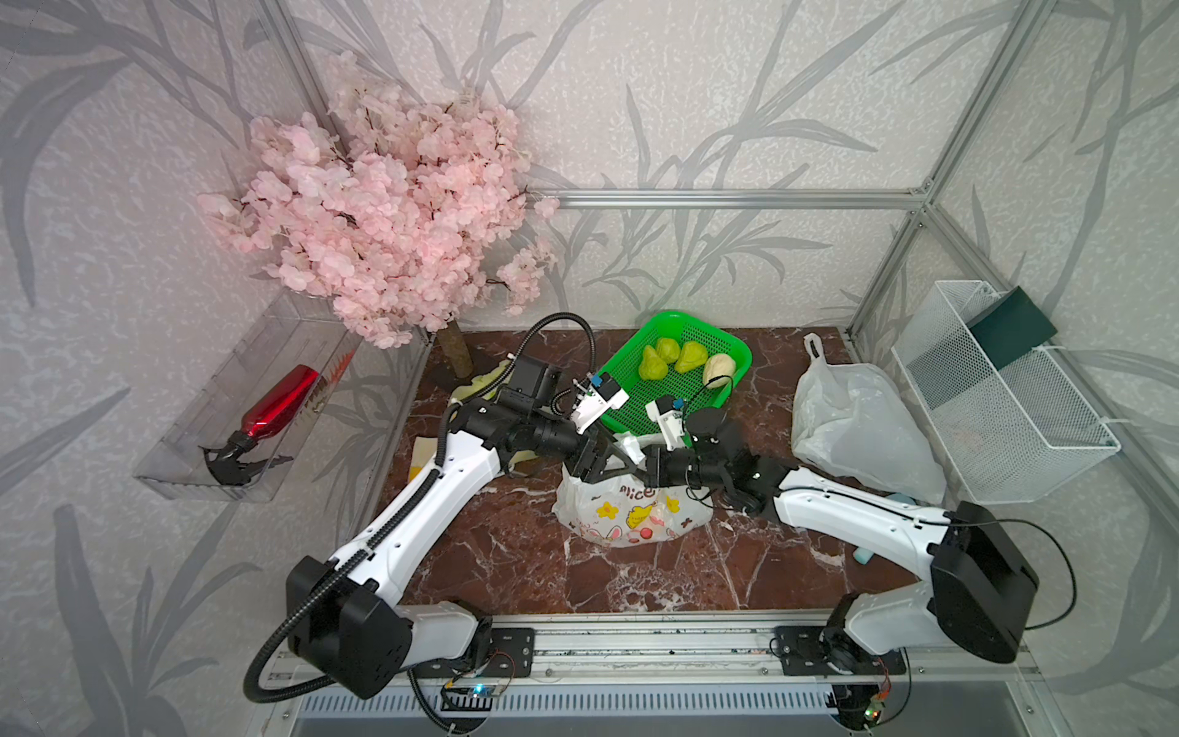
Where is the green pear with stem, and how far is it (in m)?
(651, 368), 1.071 m
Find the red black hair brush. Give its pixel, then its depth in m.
(227, 462), 0.596 m
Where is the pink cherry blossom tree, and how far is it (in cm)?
(402, 215), 73.2 cm
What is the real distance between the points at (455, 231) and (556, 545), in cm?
59.6
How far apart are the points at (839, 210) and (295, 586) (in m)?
1.14
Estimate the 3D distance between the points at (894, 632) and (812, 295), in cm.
84.1
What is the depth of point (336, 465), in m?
0.91
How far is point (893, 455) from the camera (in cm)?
93.0
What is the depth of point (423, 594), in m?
0.81
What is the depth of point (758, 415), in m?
1.06
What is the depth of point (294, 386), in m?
0.66
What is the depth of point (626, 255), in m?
1.10
